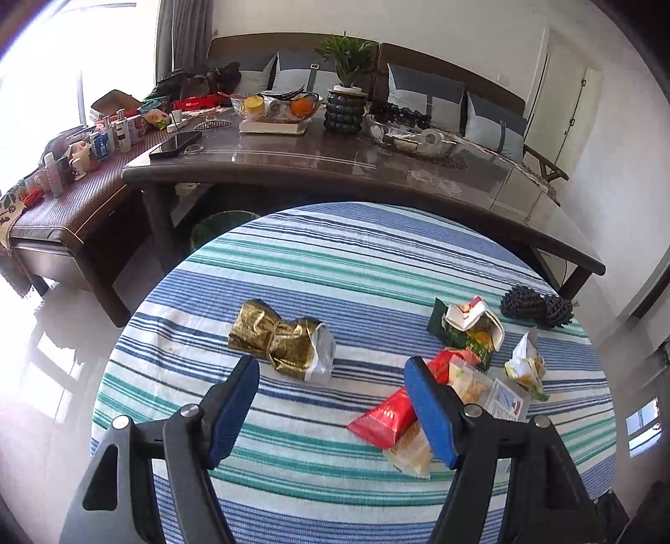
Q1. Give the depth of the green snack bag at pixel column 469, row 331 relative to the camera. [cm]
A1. Approximately 23 centimeters

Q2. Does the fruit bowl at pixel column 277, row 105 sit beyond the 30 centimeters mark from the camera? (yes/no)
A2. Yes

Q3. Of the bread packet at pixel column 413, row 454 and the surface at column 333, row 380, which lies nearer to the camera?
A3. The bread packet at pixel column 413, row 454

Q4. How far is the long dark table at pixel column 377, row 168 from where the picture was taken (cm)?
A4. Approximately 44 centimeters

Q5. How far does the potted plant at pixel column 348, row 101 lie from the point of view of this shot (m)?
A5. Approximately 0.51 meters

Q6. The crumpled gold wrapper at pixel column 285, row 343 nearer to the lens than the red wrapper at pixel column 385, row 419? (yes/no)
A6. No

